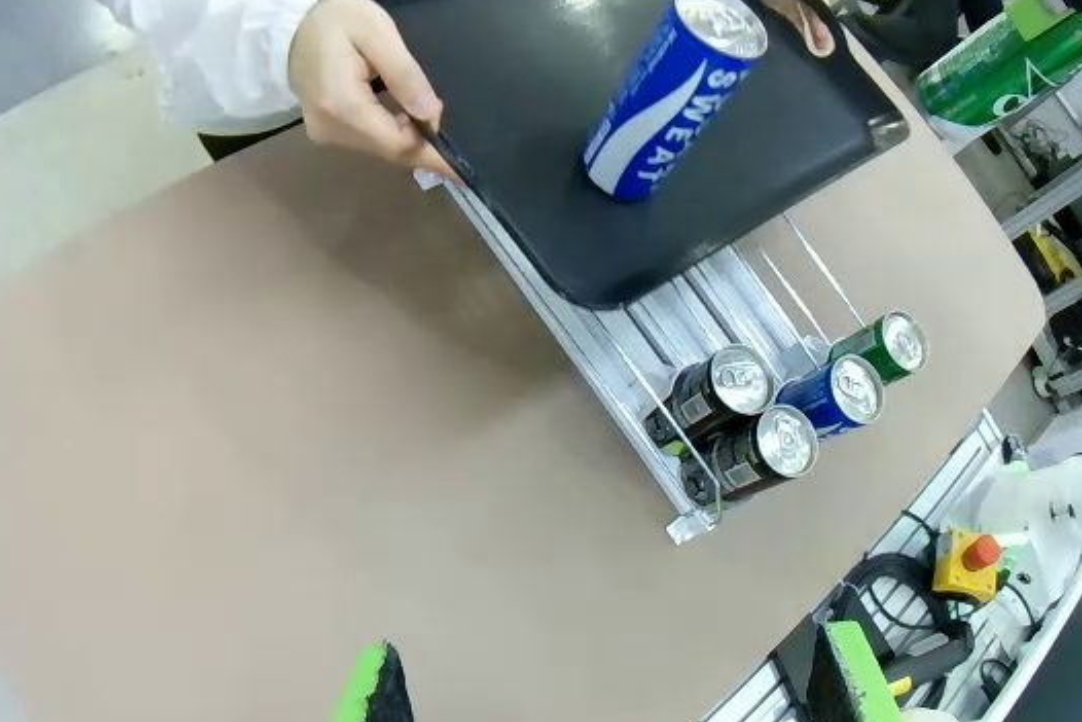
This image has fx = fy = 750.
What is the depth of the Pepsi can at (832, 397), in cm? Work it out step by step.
Physical size ~ 5.0 cm
Endpoints: (817, 368), (849, 428)
Size in the image = sqrt((849 - 817)**2 + (428 - 368)**2) = 68 px
Depth = focal length * physical size / size in the image = 750 * 5.0 / 68 = 55.1 cm
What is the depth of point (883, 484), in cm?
67.9
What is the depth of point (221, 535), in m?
0.483
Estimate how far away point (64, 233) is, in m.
1.312
